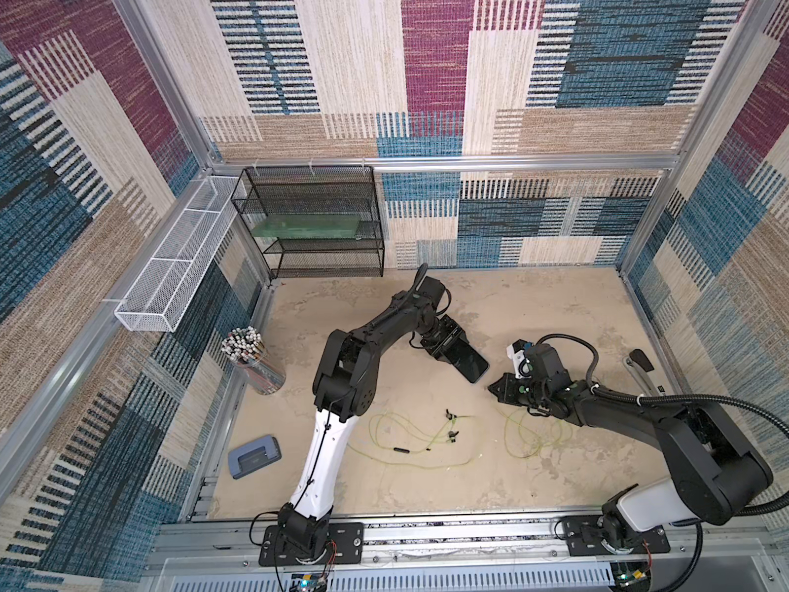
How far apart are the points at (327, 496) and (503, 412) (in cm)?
45.5
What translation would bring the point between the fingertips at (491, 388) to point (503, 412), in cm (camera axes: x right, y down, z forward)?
3.1, 6.0, 1.0
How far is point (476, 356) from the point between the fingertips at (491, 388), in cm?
10.0
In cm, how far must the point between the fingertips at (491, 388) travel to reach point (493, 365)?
10.3
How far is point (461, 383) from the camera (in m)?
0.991
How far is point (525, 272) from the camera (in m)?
1.234
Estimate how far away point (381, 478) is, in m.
0.834
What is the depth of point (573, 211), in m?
1.116
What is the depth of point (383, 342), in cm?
65.7
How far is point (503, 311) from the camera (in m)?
1.129
